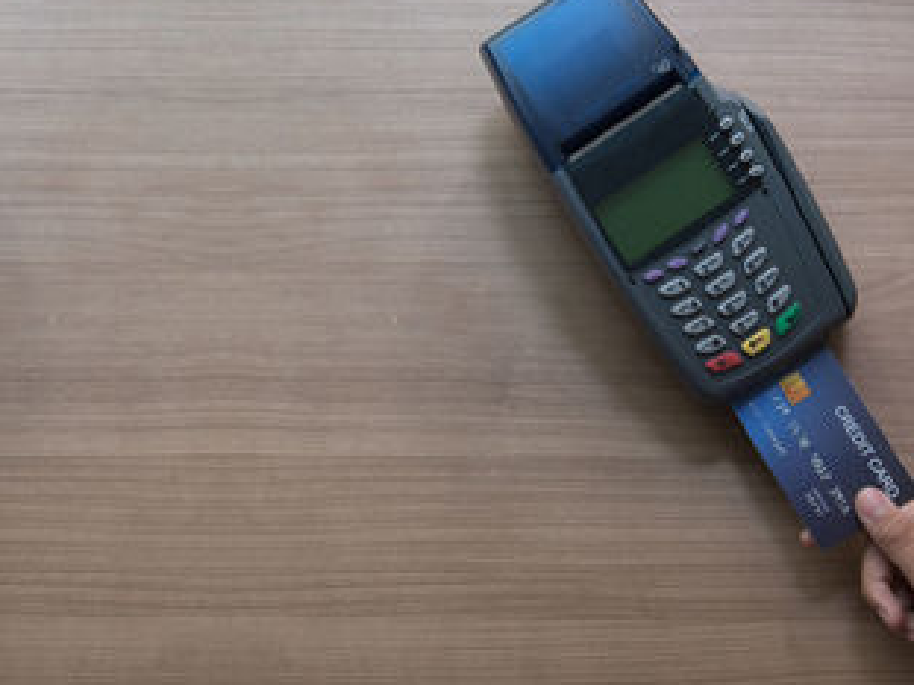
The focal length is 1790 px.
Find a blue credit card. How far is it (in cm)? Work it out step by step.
Pixel: (821, 445)
Edge pixels: (780, 377), (859, 527)
Span in pixels = sqrt((859 - 780)^2 + (527 - 377)^2) = 170 px
Actual span: about 7.5 cm
Depth = focal length * actual span / span in pixels = 1790 * 7.5 / 170 = 79.0 cm
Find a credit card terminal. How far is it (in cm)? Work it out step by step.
Pixel: (674, 186)
Edge pixels: (542, 4), (797, 360)
Span in pixels = sqrt((797 - 542)^2 + (360 - 4)^2) = 438 px
Actual span: about 19.2 cm
Depth = focal length * actual span / span in pixels = 1790 * 19.2 / 438 = 78.5 cm
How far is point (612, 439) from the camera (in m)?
0.812
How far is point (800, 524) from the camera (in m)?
0.808
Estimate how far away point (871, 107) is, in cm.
82.0
